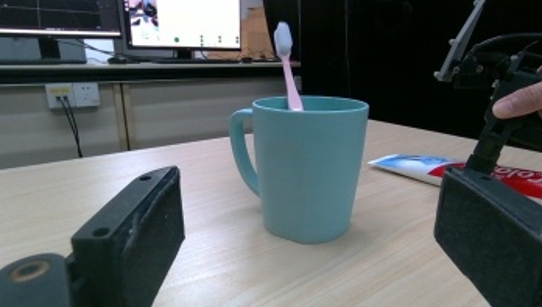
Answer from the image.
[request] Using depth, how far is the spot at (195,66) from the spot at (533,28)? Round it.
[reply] About 107 centimeters.
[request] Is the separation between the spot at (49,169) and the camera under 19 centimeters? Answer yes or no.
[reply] No.
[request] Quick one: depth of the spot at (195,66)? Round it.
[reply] About 119 centimeters.
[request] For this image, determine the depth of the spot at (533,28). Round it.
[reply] About 101 centimeters.
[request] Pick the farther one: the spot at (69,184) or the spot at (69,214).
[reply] The spot at (69,184).
